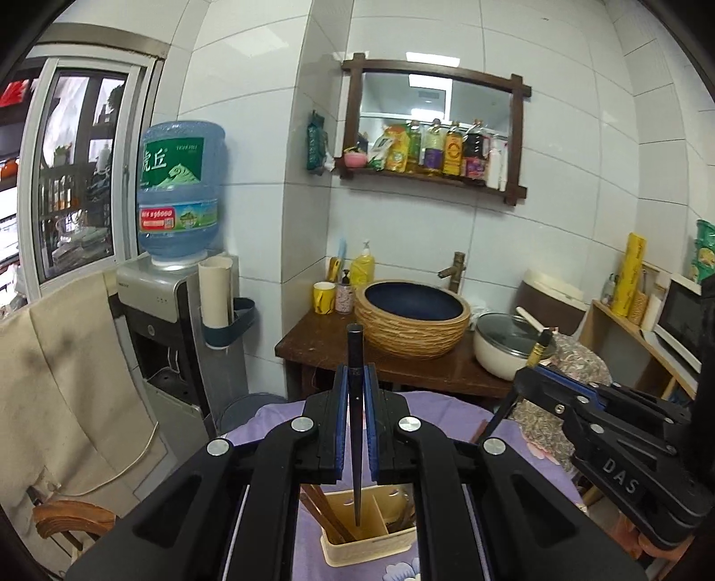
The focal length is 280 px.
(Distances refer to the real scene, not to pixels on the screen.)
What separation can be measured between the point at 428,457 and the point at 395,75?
124.3cm

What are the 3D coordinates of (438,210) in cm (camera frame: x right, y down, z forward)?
(31.9, -35.6, 100.5)

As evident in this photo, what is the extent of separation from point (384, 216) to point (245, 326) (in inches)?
26.53

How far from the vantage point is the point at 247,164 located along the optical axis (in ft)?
2.281

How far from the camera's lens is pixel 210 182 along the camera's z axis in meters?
0.622

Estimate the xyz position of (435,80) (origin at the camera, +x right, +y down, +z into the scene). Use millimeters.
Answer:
(317, -890, 806)

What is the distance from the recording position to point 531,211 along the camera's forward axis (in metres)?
0.912

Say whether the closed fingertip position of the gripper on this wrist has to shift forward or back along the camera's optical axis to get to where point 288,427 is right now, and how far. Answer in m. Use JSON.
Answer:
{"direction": "back", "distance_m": 0.055}

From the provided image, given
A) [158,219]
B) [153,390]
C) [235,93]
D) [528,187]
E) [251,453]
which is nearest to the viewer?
[251,453]

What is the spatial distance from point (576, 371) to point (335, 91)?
1.299 m

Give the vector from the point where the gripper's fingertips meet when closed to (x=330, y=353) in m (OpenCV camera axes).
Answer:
(-0.079, 0.122, 0.681)

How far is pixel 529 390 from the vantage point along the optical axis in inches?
5.04

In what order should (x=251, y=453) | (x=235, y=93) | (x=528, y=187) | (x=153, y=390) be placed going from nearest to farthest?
(x=251, y=453) < (x=235, y=93) < (x=153, y=390) < (x=528, y=187)

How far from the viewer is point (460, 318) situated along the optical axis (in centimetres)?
76.6

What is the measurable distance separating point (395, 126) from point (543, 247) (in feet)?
2.535

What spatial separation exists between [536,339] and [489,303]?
390mm

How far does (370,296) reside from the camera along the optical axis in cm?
95.5

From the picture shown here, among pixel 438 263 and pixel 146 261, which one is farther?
pixel 438 263

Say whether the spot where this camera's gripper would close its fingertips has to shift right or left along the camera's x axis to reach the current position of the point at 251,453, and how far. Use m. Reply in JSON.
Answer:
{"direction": "left", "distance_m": 0.032}

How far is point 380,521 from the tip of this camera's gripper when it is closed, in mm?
253

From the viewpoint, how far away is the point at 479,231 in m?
0.995

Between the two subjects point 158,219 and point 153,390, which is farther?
point 153,390

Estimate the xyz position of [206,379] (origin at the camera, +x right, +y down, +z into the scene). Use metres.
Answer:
(-0.459, 0.240, 0.722)

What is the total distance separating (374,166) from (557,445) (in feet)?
3.995

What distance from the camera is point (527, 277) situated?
35.11 inches

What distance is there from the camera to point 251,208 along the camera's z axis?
0.742 meters

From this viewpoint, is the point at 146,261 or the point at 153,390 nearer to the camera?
the point at 146,261
